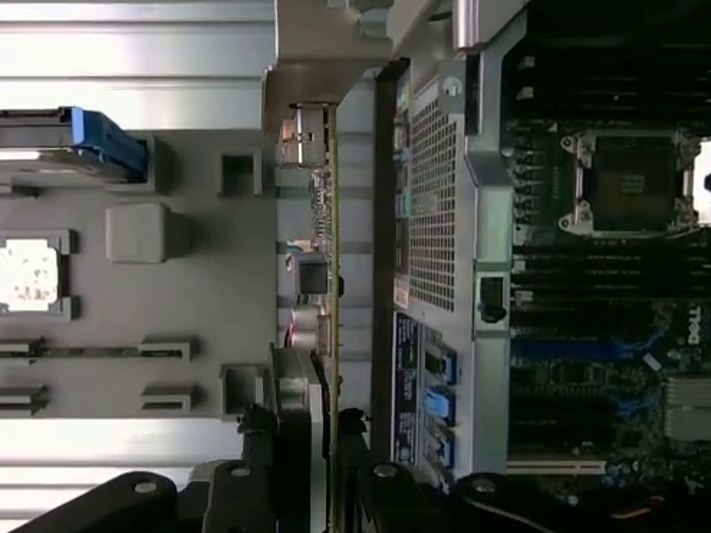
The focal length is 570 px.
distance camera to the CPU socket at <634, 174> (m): 0.392
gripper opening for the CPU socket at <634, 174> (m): 0.081
